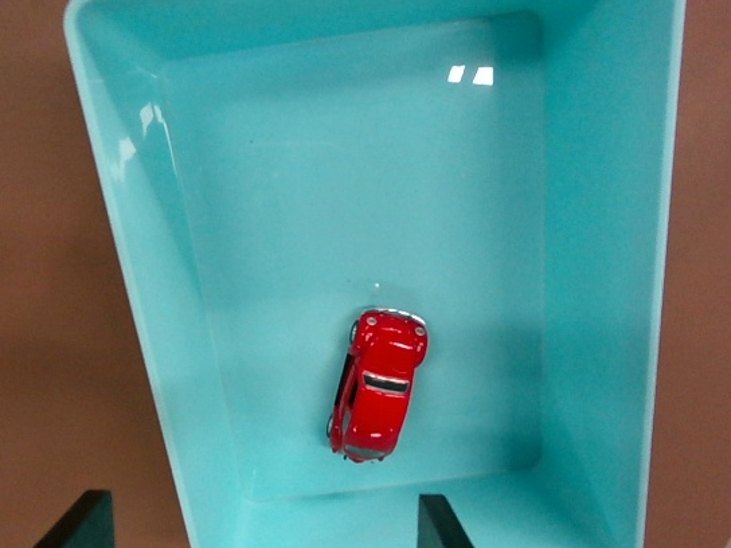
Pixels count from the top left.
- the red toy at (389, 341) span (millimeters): 102
